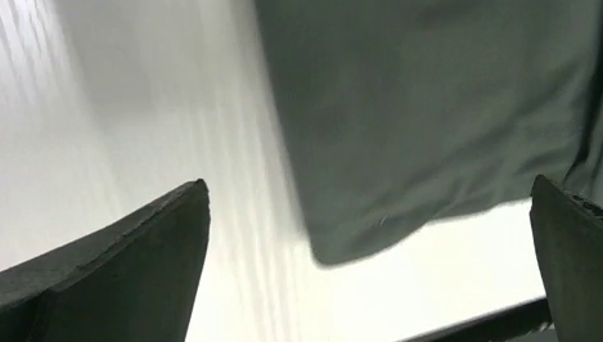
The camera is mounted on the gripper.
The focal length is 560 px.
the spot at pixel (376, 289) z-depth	9 in.
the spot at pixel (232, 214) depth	8 in.
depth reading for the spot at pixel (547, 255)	5 in.
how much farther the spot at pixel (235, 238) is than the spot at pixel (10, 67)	2 in.
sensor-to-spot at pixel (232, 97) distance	7 in.
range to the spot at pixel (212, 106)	7 in.
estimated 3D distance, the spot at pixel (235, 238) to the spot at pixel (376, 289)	3 in.
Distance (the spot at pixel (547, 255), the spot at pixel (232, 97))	4 in.
